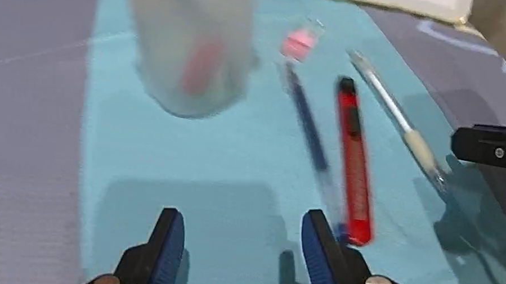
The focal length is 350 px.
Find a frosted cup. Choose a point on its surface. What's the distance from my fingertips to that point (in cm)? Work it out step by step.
Where the fingertips would meet: at (246, 221), depth ≈ 13.1 cm
Frosted cup: at (193, 27), depth ≈ 16.1 cm
Forward = object depth - fingertip depth = 16.1 - 13.1 = 3.0 cm
Right of the fingertips ≈ -2.6 cm
Down from the fingertips ≈ -8.5 cm
Distance = √(forward² + right² + down²) = √(3.0² + (-2.6)² + (-8.5)²) = 9.4 cm
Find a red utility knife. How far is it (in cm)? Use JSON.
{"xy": [346, 95], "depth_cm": 22.4}
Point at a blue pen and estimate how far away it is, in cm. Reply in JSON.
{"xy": [318, 158], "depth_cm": 19.8}
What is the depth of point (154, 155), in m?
0.191
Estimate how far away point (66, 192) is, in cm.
16.9
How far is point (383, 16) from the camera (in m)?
0.310
